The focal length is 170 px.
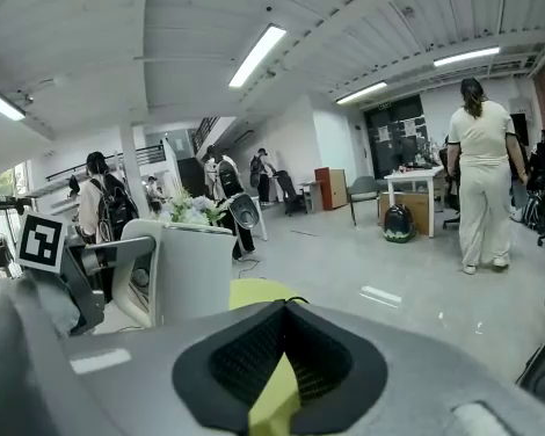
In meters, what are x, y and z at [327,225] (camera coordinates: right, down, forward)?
(0.935, 0.128, 2.873)

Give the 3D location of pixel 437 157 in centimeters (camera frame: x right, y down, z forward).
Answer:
(257.5, -97.4, 199.0)

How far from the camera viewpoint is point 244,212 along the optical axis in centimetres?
208.2

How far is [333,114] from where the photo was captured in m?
3.75

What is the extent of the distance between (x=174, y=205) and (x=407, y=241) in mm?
2154

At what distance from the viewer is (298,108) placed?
3613 millimetres

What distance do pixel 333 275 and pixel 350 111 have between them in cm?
459.0

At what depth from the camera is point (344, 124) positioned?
3.99 meters

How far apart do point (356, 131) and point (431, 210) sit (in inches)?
144.90

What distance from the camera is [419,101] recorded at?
9.761ft

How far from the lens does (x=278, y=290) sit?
19.17 inches

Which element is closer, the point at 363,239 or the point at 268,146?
the point at 363,239

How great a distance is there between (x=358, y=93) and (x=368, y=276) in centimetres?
340.1

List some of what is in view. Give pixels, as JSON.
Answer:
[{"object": "kettle", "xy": [187, 268]}]

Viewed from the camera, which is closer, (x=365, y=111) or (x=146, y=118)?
(x=146, y=118)

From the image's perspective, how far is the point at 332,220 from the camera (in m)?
3.04

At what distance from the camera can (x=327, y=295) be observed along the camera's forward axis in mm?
1271

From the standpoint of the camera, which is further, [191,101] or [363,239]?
[191,101]
